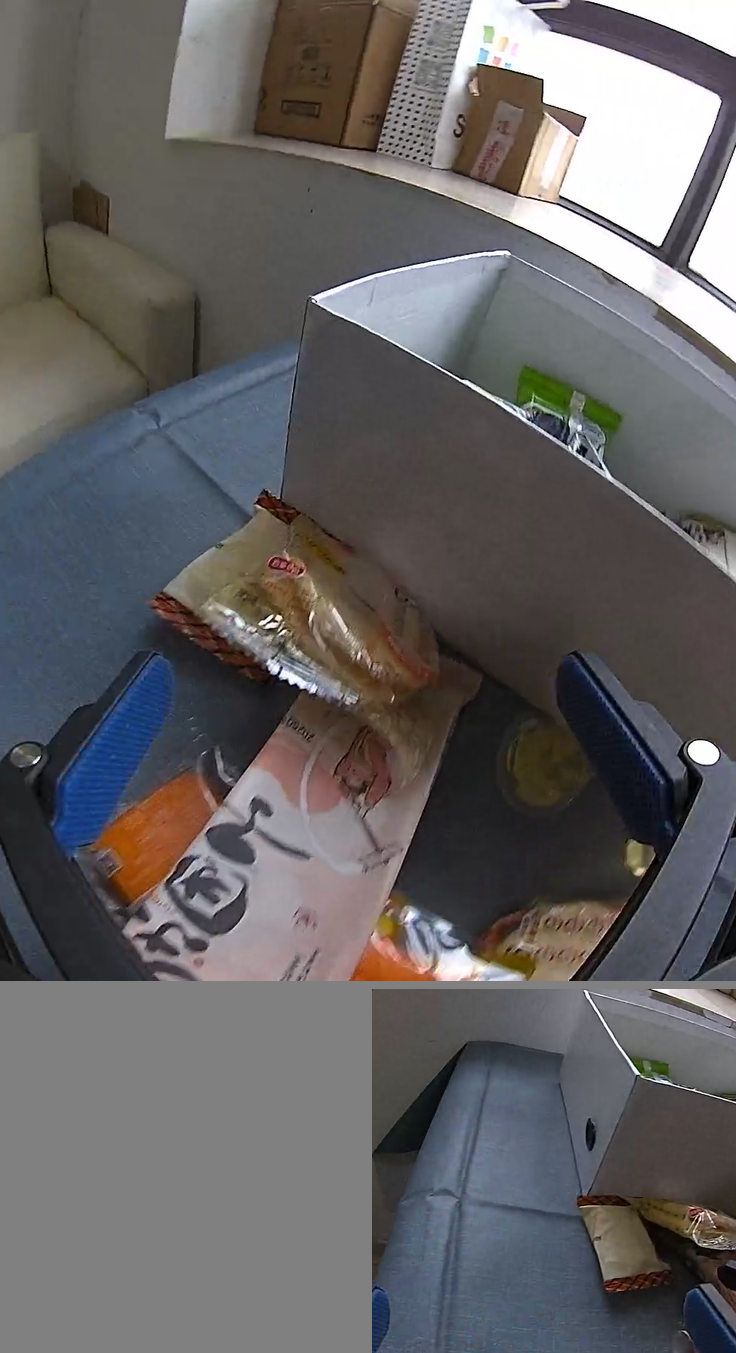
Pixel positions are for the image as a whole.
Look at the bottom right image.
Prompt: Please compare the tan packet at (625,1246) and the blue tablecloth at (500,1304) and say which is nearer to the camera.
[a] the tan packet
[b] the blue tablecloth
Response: [b] the blue tablecloth

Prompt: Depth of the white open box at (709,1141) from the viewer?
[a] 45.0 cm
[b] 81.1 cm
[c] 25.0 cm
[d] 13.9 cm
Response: [c] 25.0 cm

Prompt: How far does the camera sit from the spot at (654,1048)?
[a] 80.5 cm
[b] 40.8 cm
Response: [b] 40.8 cm

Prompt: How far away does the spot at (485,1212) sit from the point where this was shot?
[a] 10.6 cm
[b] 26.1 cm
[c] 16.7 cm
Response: [b] 26.1 cm

